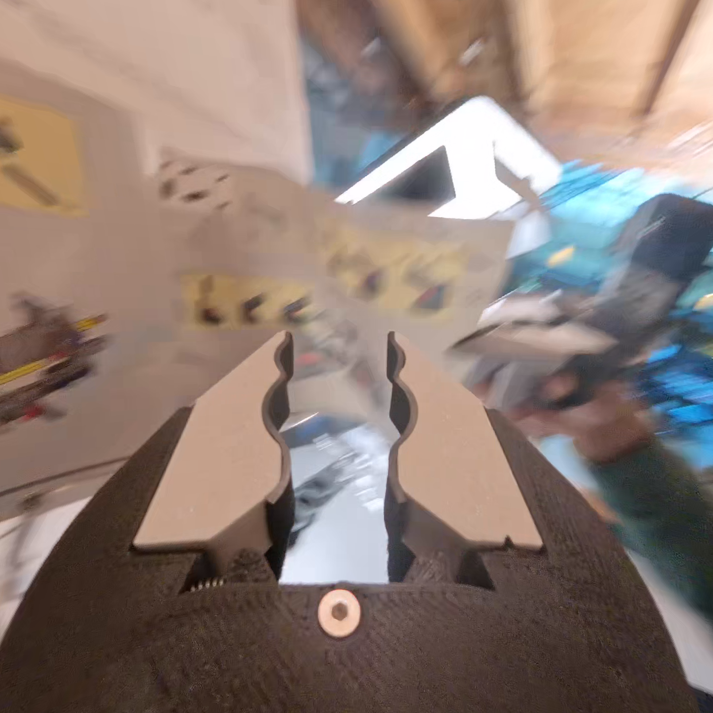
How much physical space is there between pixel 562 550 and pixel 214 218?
28.0 cm

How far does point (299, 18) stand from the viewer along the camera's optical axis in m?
4.192

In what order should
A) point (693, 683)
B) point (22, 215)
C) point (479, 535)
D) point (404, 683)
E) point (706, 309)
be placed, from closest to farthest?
1. point (404, 683)
2. point (479, 535)
3. point (22, 215)
4. point (693, 683)
5. point (706, 309)

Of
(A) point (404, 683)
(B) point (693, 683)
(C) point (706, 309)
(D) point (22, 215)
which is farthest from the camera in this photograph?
(C) point (706, 309)

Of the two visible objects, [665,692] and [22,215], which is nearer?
[665,692]

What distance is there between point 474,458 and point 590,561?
0.086 feet

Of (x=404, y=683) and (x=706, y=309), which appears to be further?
(x=706, y=309)

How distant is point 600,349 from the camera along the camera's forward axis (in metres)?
0.218

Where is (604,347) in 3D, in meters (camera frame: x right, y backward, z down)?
(0.149, -0.223, -0.004)

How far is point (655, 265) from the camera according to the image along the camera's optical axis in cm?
24.2

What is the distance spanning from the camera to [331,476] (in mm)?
544

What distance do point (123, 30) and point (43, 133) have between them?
10.9cm

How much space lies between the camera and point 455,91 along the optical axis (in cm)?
492.7

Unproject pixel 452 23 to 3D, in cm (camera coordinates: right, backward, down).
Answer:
(96.2, -382.9, -337.4)

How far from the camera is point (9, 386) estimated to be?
149 millimetres

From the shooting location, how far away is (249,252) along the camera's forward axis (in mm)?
287

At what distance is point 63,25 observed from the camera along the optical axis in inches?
7.39

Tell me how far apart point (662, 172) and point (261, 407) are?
19.382 feet

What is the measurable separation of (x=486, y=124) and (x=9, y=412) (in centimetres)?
47.8

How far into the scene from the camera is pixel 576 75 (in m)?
3.989

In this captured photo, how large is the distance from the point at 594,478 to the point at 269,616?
366 millimetres

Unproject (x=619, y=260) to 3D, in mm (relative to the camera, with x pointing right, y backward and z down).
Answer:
(184, -263, -66)

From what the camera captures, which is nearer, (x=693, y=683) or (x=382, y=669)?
(x=382, y=669)
